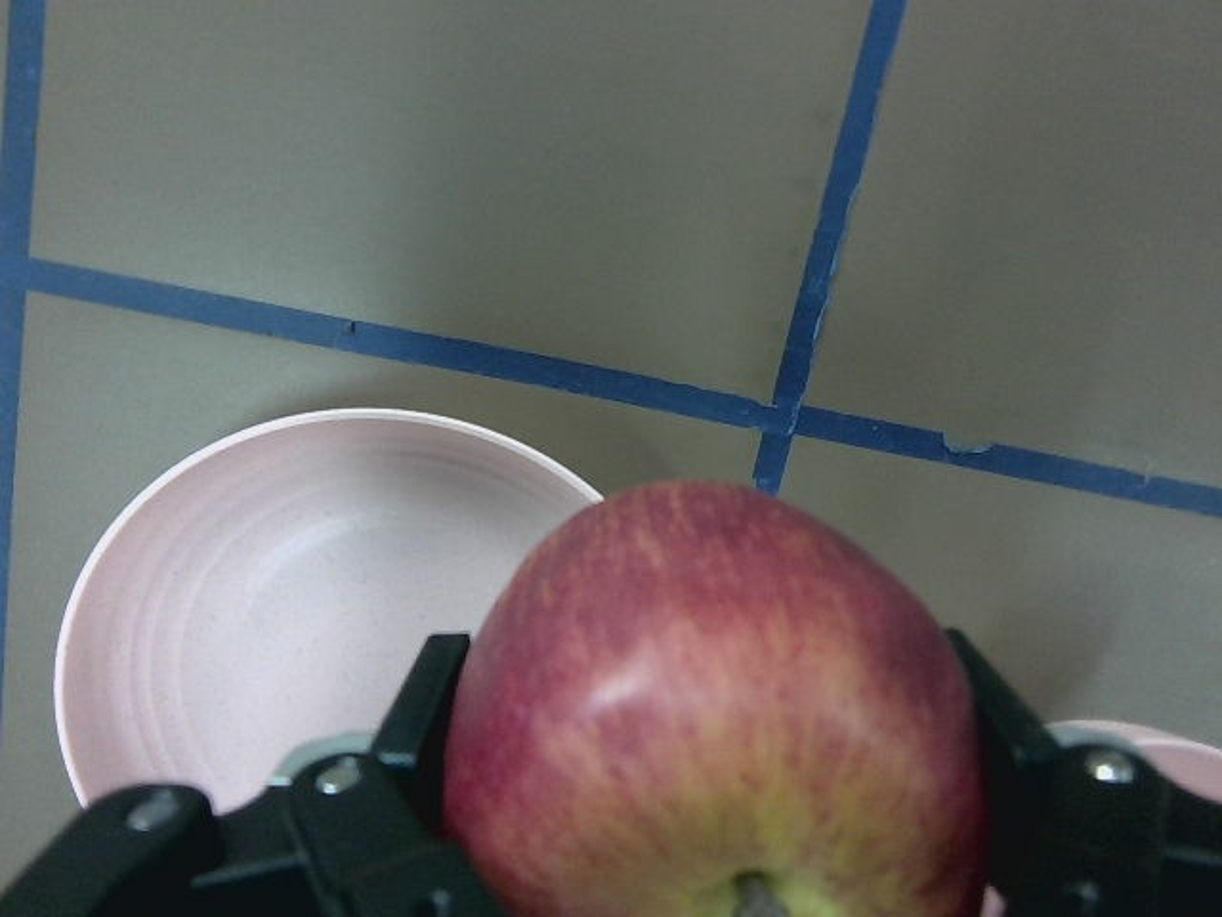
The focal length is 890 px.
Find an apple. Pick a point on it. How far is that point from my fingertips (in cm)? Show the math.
Where the fingertips would meet: pixel (690, 672), depth ≈ 15.9 cm
Apple: pixel (715, 721), depth ≈ 10.2 cm
Ahead = object depth - fingertip depth = 10.2 - 15.9 = -5.7 cm
Right of the fingertips ≈ -0.1 cm
Down from the fingertips ≈ -0.8 cm
Total distance = √(ahead² + right² + down²) = √((-5.7)² + (-0.1)² + (-0.8)²) = 5.8 cm
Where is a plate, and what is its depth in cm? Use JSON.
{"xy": [252, 612], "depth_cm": 28.9}
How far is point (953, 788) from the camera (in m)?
0.109
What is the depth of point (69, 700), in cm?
27.0
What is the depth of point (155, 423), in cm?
27.9
